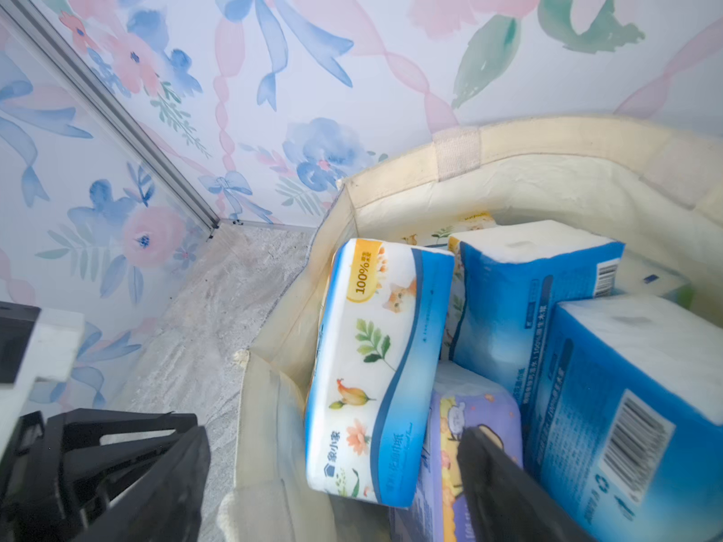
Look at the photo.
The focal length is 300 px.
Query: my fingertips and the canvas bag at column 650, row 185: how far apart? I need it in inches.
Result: I estimate 9.9 inches.
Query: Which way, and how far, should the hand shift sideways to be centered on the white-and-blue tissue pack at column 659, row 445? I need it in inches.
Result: 5.4 inches right, approximately.
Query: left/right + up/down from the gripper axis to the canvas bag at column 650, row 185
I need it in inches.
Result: It's 8.0 inches right and 1.8 inches up.
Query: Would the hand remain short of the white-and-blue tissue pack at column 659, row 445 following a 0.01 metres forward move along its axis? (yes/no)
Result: Yes.
